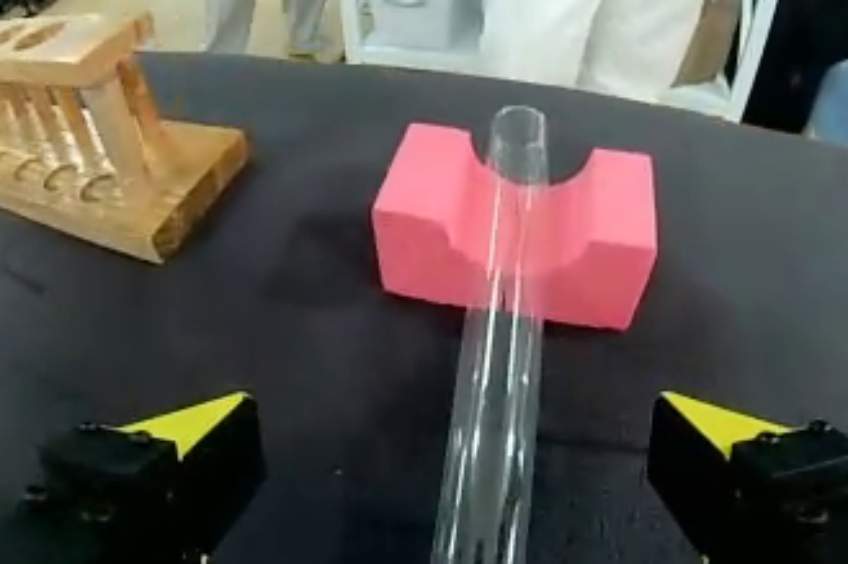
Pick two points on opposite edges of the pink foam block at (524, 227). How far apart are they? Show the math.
Real span ~ 7.8 cm
Edge pixels: (375, 208), (656, 245)
Span in pixels = sqrt((656 - 375)**2 + (245 - 208)**2) = 283 px
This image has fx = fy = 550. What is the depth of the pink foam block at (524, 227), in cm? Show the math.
Distance from the camera = focal length * real span / span in pixels = 550 * 7.8 / 283 = 15.2 cm
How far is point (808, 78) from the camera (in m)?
1.393
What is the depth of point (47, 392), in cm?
13.4
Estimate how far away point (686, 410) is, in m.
0.090
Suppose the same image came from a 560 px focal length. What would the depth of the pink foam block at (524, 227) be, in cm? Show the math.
Distance from the camera = focal length * real span / span in pixels = 560 * 7.8 / 283 = 15.4 cm
